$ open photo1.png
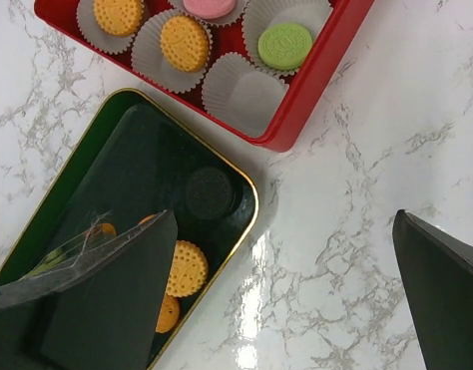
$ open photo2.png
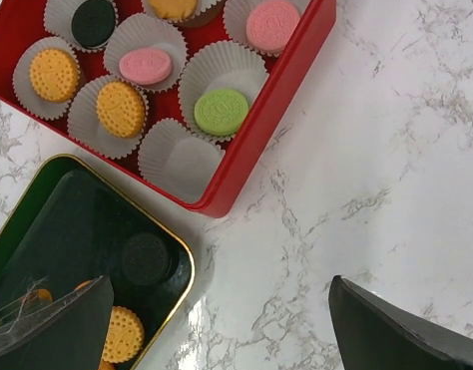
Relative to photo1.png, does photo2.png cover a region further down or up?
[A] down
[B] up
B
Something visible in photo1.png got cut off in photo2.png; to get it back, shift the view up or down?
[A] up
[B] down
B
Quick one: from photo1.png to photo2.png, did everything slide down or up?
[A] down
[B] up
A
